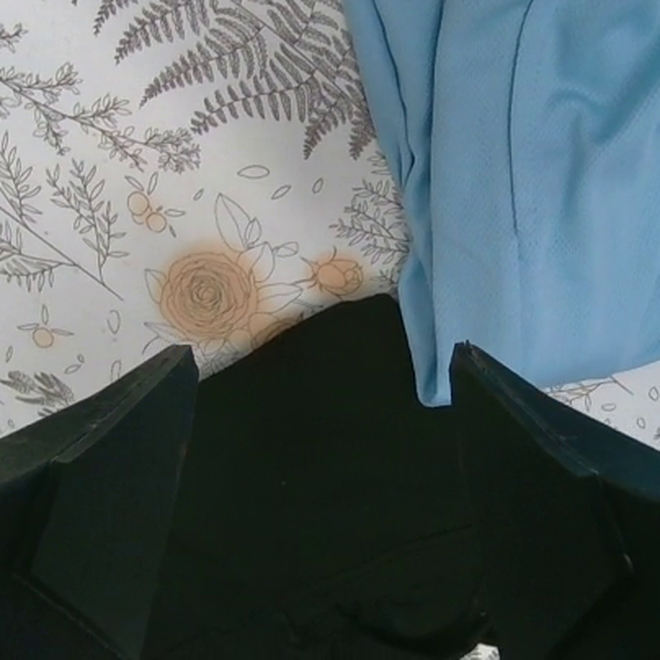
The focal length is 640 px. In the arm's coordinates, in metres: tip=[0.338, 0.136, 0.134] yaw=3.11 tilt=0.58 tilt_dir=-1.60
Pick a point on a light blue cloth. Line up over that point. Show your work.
Light blue cloth: pixel (605, 59)
Where the gripper would land: (327, 236)
Error right in the picture ≈ 0.095 m
Error up in the picture ≈ 0.069 m
Picture right, in the arm's axes = (cos(yaw), sin(yaw)) = (cos(3.11), sin(3.11)) = (-1.000, 0.032)
Picture up, in the arm's axes = (-sin(yaw), cos(yaw)) = (-0.032, -1.000)
Move = error right × picture right + error up × picture up = 0.095 × (-1.000, 0.032) + 0.069 × (-0.032, -1.000) = (-0.097, -0.066) m
New position = tip + move = (0.338, 0.136) + (-0.097, -0.066) = (0.241, 0.070) m
Length of the move = √((-0.097)² + (-0.066)²) = 0.117 m
Already lined up (within 0.02 m)? 0.117 ≥ 0.02, so no
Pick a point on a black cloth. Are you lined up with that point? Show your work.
Black cloth: pixel (321, 541)
Where the gripper would land: (327, 236)
Error right in the picture ≈ -0.004 m
Error up in the picture ≈ -0.138 m
Picture right, in the arm's axes = (cos(yaw), sin(yaw)) = (cos(3.11), sin(3.11)) = (-1.000, 0.032)
Picture up, in the arm's axes = (-sin(yaw), cos(yaw)) = (-0.032, -1.000)
Move = error right × picture right + error up × picture up = -0.004 × (-1.000, 0.032) + (-0.138) × (-0.032, -1.000) = (0.008, 0.138) m
New position = tip + move = (0.338, 0.136) + (0.008, 0.138) = (0.346, 0.274) m
Length of the move = √(0.008² + 0.138²) = 0.138 m
Lined up (within 0.02 m)? 0.138 ≥ 0.02, so no
